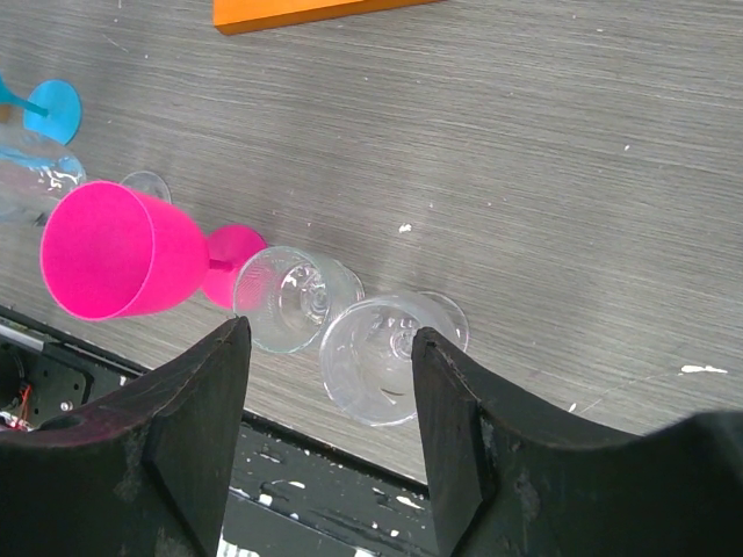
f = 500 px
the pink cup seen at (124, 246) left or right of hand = Left.
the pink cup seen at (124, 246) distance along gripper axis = 16 cm.
